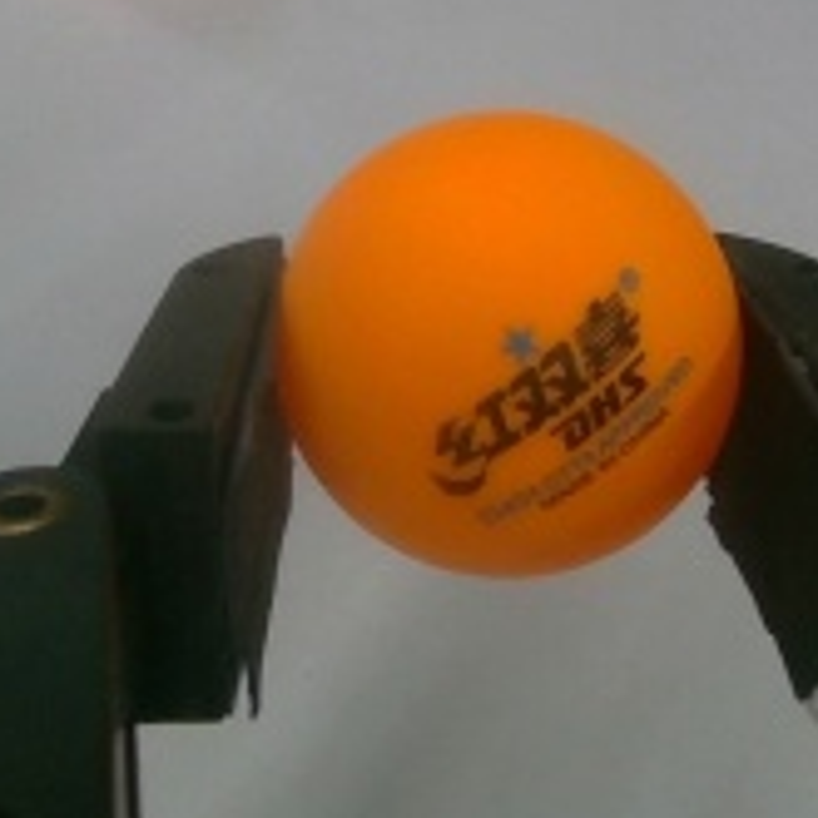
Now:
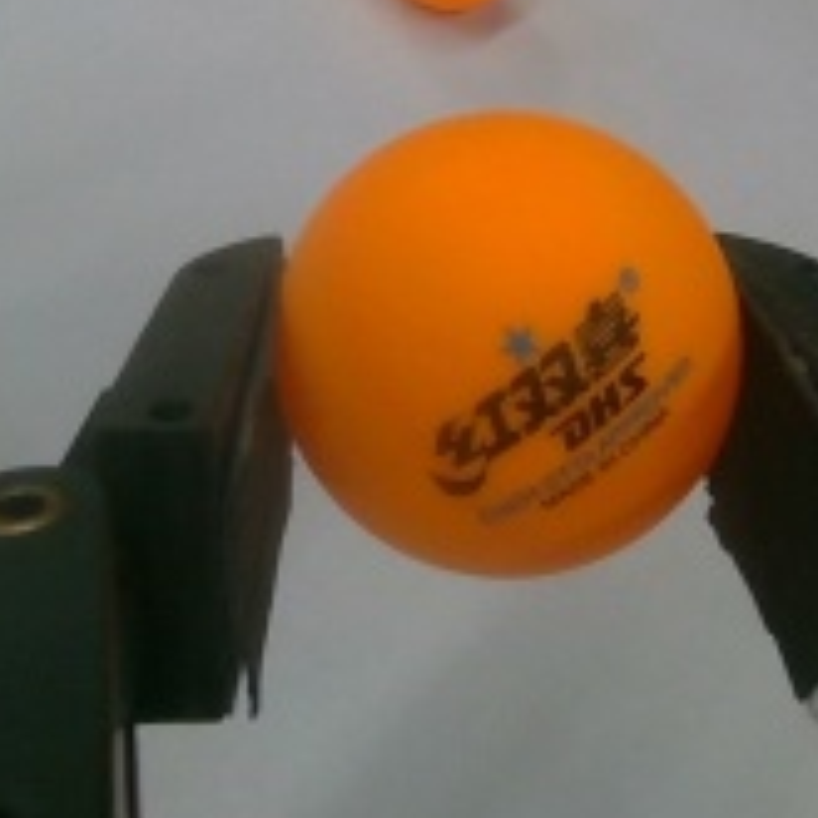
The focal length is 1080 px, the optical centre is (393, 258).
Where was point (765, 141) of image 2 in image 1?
[525, 47]
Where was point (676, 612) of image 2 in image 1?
[409, 620]
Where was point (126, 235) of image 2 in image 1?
out of view
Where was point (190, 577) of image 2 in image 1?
on the gripper
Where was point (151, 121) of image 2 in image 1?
out of view
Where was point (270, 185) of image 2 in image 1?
out of view
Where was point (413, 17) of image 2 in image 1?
out of view
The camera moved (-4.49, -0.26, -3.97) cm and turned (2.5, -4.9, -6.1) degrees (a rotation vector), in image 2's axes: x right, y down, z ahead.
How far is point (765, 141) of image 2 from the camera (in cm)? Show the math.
Match in image 1: (525, 47)
Lens distortion: small
Without the rotation = (525, 47) rotated by (-2.5, 4.9, 6.1) degrees = (638, 113)
Parallax in x = 638 - 765 = -127 px
Pixels from centre = 638 - 393 = 245 px
Depth = (focal length * move right - pixels from centre * move ahead) / parallax = (1080 * (-4.49) - 245 * (-3.97)) / (-127) = (-4849.2 - (-972.65)) / (-127) = -3876.55 / (-127) = 30.5 cm
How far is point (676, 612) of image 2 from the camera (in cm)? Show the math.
Match in image 1: (409, 620)
Lens distortion: small
Without the rotation = (409, 620) rotated by (-2.5, 4.9, 6.1) degrees = (461, 679)
Parallax in x = 461 - 676 = -215 px
Pixels from centre = 461 - 393 = 68 px
Depth = (focal length * move right - pixels from centre * move ahead) / parallax = (1080 * (-4.49) - 68 * (-3.97)) / (-215) = (-4849.2 - (-269.96)) / (-215) = -4579.24 / (-215) = 21.3 cm
